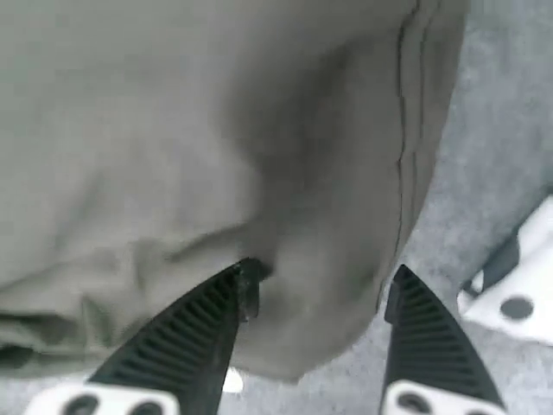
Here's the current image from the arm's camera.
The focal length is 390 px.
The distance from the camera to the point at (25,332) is 6.8 inches.
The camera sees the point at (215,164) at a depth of 5.2 inches.
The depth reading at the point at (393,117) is 4.8 inches.
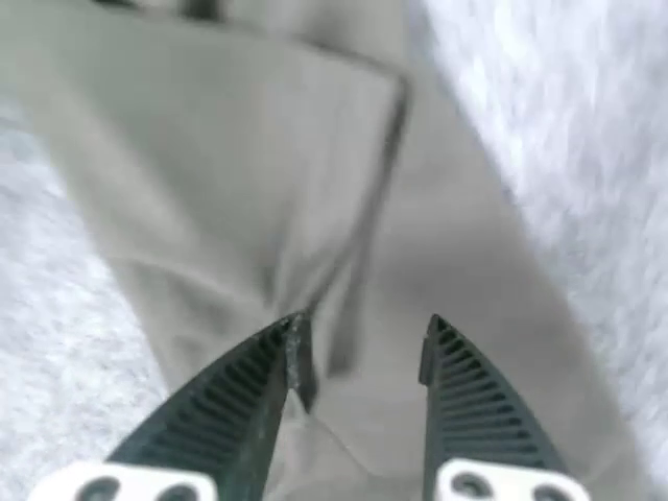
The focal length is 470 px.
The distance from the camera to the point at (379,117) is 5.9 inches.
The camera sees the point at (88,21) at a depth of 5.6 inches.
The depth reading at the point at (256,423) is 3.7 inches.
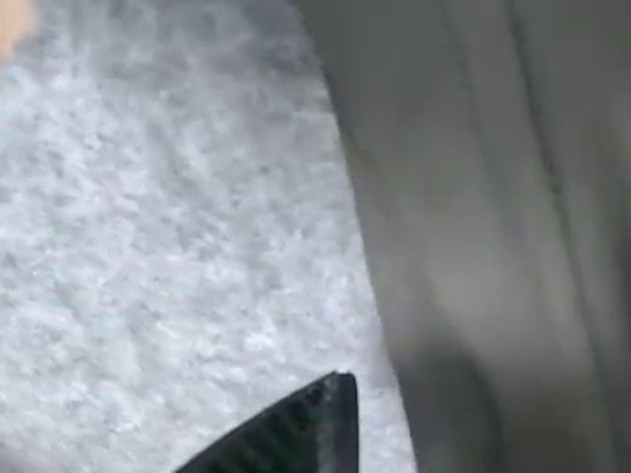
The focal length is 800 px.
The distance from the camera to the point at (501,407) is 5.5 inches.
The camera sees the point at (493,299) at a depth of 4.9 inches.
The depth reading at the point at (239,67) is 4.2 inches.
